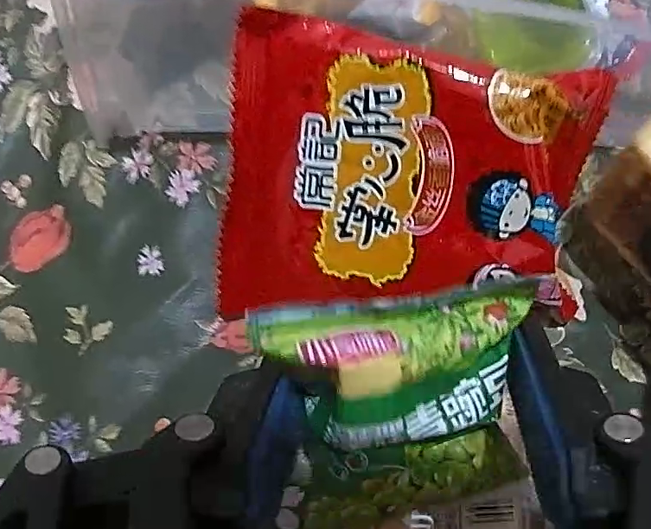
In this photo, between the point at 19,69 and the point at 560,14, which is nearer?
the point at 560,14

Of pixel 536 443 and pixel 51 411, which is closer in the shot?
pixel 536 443

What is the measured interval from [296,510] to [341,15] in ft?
0.459

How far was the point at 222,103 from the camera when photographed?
176 mm

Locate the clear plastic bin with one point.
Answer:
(135,49)

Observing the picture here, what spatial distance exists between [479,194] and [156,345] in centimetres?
10.9

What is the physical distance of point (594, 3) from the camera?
0.194 metres

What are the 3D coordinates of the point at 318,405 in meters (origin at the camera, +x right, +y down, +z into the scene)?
(-0.002, 0.027, 0.101)

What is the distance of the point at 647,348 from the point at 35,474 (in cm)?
18.6

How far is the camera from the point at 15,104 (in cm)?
19.2

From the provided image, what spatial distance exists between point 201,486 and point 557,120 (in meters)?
0.127

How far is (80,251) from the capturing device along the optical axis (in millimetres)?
174

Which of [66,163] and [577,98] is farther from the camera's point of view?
[66,163]

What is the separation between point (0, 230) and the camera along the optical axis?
0.176m

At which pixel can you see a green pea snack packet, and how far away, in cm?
(411, 395), 9.5 cm

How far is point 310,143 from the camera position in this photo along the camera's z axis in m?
0.143

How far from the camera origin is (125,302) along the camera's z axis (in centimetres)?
16.9

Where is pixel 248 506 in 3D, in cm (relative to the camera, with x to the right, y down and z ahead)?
(-1.2, 3.4, 6.8)

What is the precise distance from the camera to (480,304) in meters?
0.101

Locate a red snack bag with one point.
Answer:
[403, 170]
